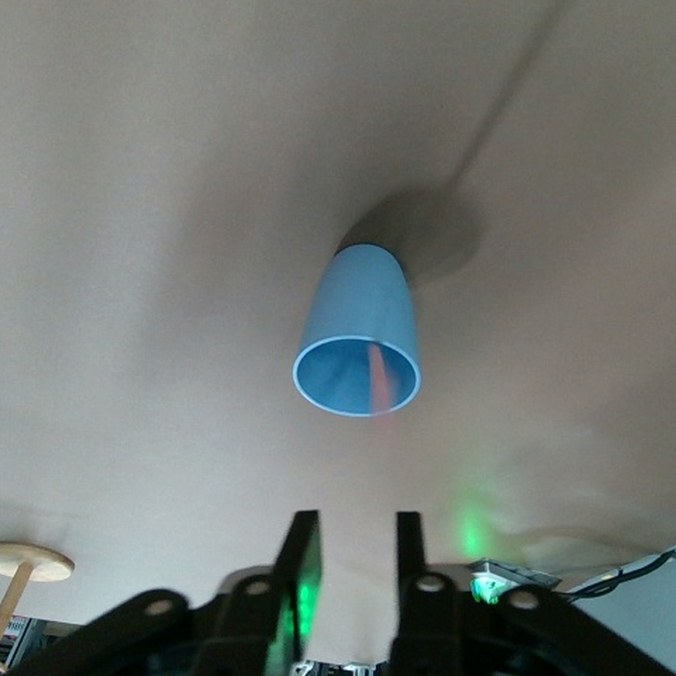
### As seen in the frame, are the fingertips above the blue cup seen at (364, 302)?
no

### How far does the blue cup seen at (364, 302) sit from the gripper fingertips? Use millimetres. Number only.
178

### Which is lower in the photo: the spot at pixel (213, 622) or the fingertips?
the spot at pixel (213, 622)

